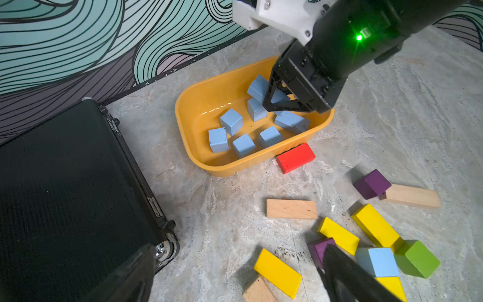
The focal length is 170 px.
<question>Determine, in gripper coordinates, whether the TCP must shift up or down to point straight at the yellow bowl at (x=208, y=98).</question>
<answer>up</answer>
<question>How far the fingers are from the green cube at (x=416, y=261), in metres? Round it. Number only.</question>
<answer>0.26</answer>
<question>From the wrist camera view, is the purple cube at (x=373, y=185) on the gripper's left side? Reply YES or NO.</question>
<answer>NO</answer>
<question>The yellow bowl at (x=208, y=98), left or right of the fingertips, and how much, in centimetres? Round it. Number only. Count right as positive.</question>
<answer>-6</answer>
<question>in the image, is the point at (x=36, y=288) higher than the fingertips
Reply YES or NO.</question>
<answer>NO</answer>
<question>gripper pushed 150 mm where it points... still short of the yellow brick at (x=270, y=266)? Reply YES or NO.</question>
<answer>NO</answer>
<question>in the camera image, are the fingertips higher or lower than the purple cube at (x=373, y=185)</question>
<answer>lower</answer>
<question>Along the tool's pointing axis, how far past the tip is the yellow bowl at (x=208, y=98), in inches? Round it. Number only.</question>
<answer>11</answer>
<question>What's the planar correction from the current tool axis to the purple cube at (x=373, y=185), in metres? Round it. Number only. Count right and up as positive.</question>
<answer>(0.20, -0.06)</answer>
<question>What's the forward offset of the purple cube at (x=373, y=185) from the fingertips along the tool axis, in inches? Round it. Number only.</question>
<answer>6</answer>
